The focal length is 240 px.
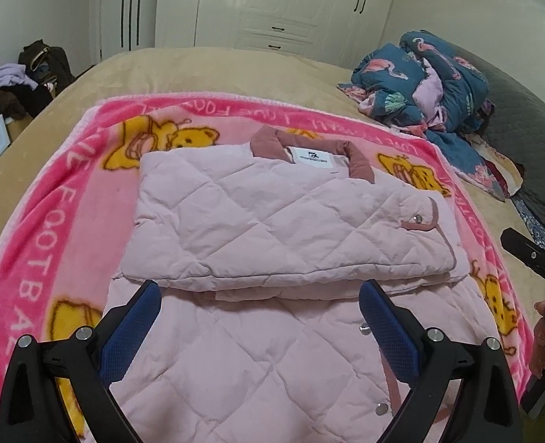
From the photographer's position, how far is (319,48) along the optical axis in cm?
207.7

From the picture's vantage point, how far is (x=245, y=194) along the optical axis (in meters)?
0.265

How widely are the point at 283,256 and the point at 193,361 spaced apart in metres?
0.129

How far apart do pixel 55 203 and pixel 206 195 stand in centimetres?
26.1

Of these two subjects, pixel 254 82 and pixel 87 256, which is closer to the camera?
pixel 87 256

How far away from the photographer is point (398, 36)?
1.745 metres

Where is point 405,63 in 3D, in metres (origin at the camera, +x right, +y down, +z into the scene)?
(0.605, -0.691, 0.789)

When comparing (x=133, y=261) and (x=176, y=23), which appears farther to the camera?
(x=176, y=23)

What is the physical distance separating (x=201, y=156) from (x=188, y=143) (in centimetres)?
16.2

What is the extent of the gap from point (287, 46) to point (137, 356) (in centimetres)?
266.7

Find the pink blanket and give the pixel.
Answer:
(41, 249)

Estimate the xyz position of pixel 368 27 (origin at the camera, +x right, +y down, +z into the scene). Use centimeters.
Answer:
(110.0, -211.2, 188.7)

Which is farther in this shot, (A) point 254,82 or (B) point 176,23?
(B) point 176,23

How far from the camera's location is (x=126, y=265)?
8.28 inches

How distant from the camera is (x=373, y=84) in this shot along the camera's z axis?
0.812 metres

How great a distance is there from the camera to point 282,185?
285 millimetres

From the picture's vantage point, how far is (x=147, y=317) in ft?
0.300

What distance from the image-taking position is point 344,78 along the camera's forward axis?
118.2 centimetres
